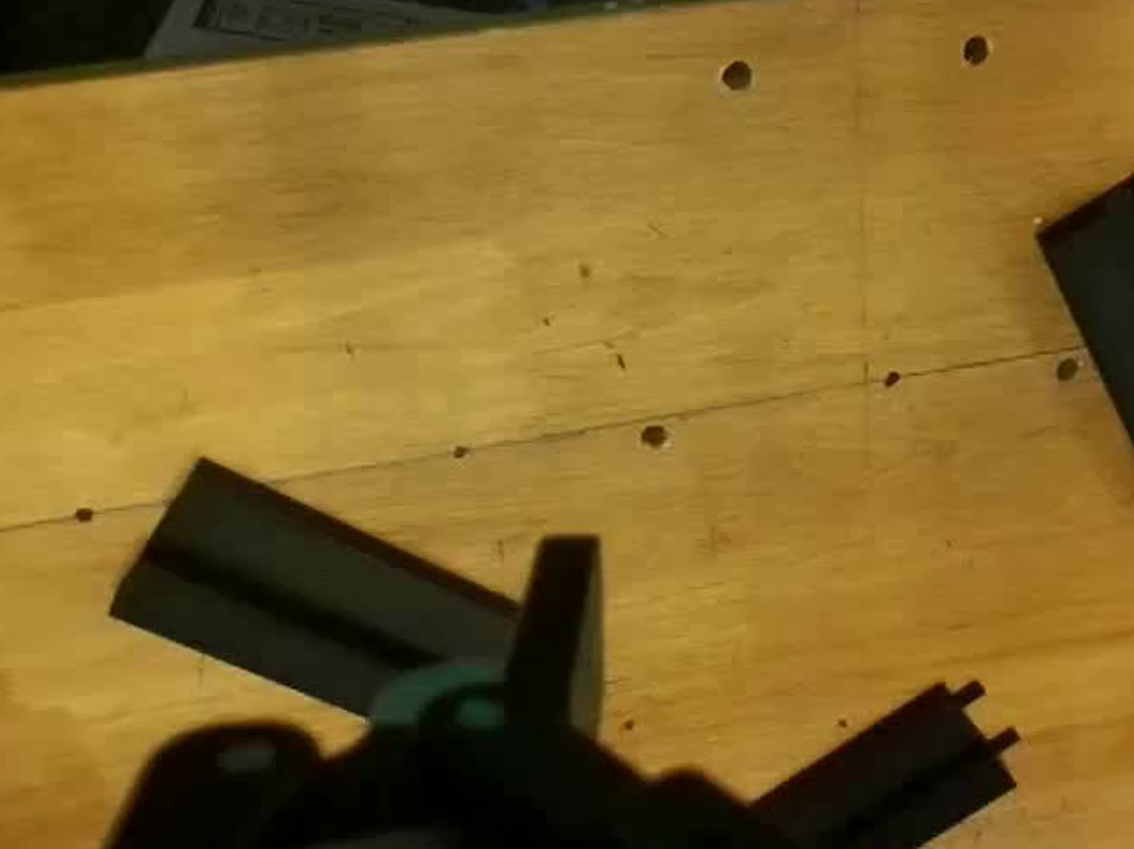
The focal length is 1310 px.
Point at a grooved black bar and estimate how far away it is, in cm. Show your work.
Position in the image: (264, 586)
Edges: (152, 534), (432, 661)
Apparent size = √((432 - 152)² + (661 - 534)²) = 307 px
Real size ≈ 11.0 cm
Distance = focal length · real size / apparent size = 1310 · 11.0 / 307 = 46.9 cm
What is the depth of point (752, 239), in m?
0.444
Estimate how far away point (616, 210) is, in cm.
43.1
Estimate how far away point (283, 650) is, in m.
0.475
